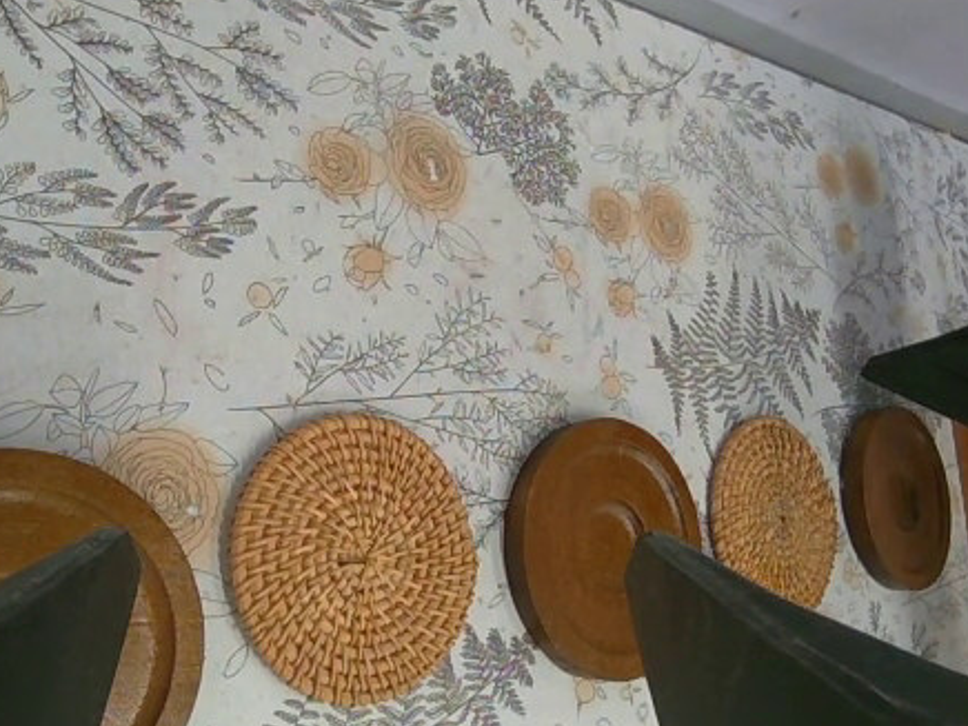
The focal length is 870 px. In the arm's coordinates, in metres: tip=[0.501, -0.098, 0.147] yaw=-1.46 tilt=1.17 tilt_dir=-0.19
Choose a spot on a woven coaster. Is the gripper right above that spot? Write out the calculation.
Woven coaster: at (354, 545)
Going straight down, the gripper lands at: (126, 575)
Error right in the image ≈ 0.075 m
Error up in the image ≈ 0.012 m
Image right, in the arm's axes = (cos(yaw), sin(yaw)) = (cos(-1.46), sin(-1.46)) = (0.111, -0.994)
Image up, in the arm's axes = (-sin(yaw), cos(yaw)) = (0.994, 0.111)
Move = error right × image right + error up × image up = 0.075 × (0.111, -0.994) + 0.012 × (0.994, 0.111) = (0.020, -0.073) m
Goal = tip + move = (0.501, -0.098) + (0.020, -0.073) = (0.521, -0.171) m
Distance to move = √(0.020² + (-0.073)²) = 0.076 m
Lined up (within 0.02 m)? 0.076 ≥ 0.02, so no
